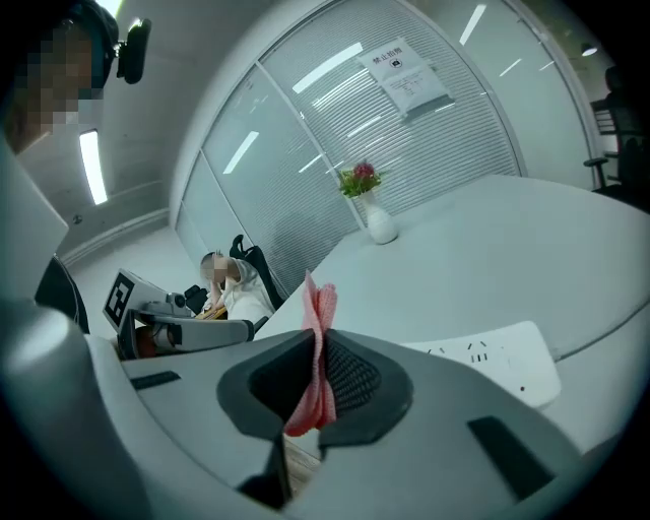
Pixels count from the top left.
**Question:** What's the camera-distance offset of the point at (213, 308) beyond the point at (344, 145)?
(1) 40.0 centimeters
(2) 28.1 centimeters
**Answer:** (1) 40.0 centimeters

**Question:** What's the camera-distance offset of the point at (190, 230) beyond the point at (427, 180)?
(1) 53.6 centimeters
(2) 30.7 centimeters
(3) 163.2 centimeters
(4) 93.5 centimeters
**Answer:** (3) 163.2 centimeters

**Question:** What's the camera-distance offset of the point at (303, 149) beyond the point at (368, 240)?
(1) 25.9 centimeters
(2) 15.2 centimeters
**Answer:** (1) 25.9 centimeters

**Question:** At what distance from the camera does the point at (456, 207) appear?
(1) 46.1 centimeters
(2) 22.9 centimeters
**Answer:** (1) 46.1 centimeters

